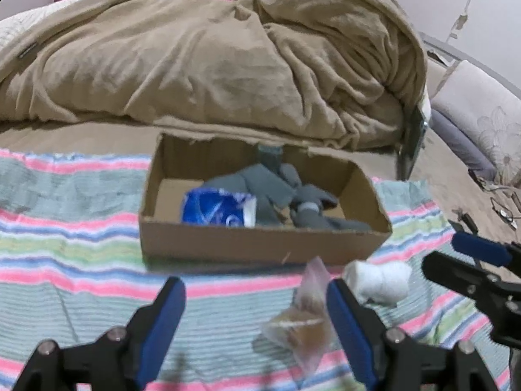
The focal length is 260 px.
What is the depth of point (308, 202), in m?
0.304
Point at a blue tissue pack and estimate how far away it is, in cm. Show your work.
Position in the image: (218, 209)
Endpoints: (183, 205), (256, 208)
Apparent size = sqrt((256 - 183)**2 + (208 - 205)**2) = 73 px
Actual size ~ 7.2 cm
Distance = focal length * actual size / apparent size = 260 * 7.2 / 73 = 25.6 cm
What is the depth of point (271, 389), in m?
0.200
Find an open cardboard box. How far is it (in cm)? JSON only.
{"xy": [255, 247], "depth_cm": 23.9}
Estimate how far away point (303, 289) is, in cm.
22.6
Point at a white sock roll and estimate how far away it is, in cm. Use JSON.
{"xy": [379, 280], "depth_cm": 24.8}
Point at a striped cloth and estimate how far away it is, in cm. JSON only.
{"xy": [42, 262], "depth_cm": 19.8}
